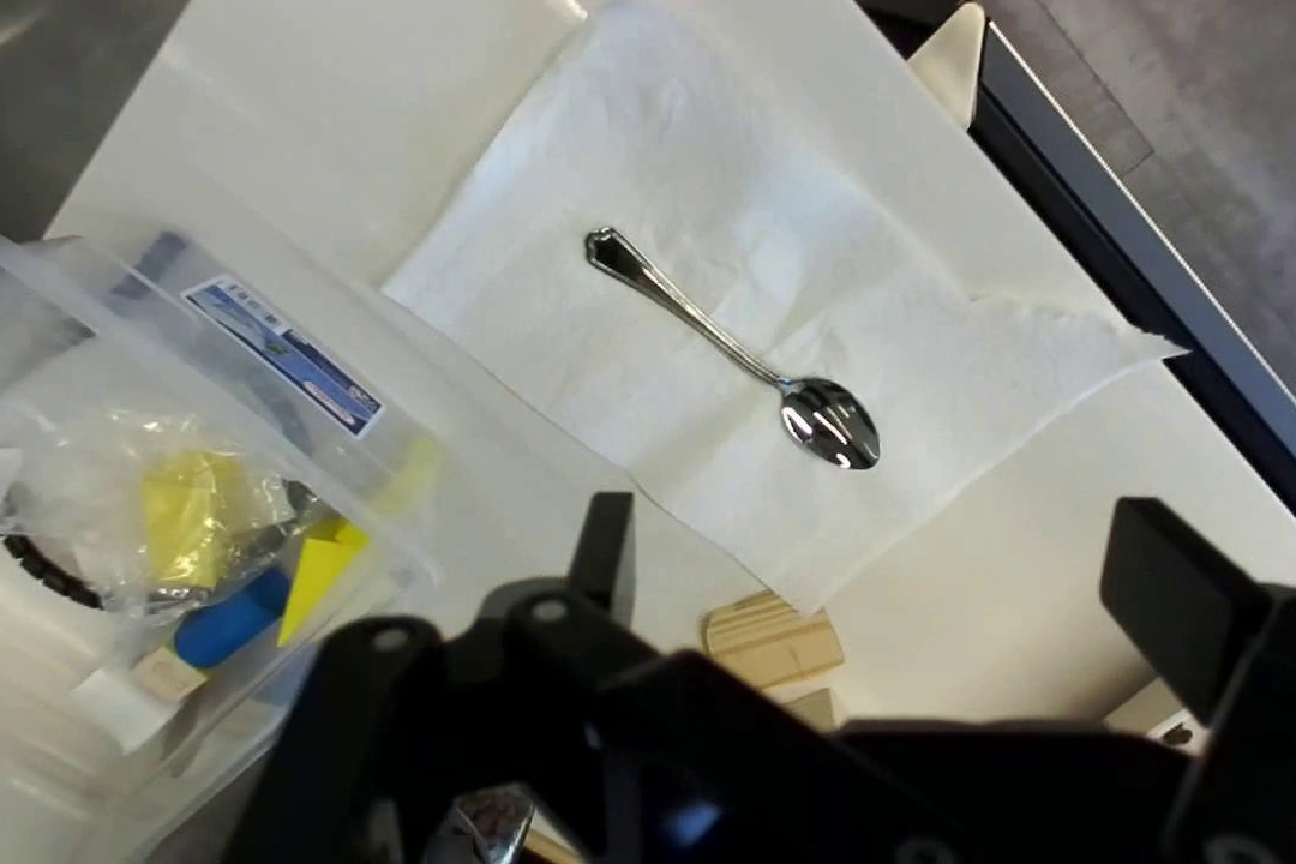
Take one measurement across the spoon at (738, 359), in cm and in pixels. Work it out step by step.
Physical span ~ 17.4 cm
Edges: (584, 252), (879, 457)
Span in pixels = sqrt((879 - 584)**2 + (457 - 252)**2) = 359 px
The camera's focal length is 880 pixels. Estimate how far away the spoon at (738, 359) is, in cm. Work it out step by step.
Depth = focal length * physical span / span in pixels = 880 * 17.4 / 359 = 42.7 cm
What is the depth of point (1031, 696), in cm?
51.2
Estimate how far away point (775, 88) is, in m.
0.36
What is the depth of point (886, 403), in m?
0.42
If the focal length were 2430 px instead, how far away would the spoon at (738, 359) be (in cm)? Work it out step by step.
Depth = focal length * physical span / span in pixels = 2430 * 17.4 / 359 = 117.8 cm
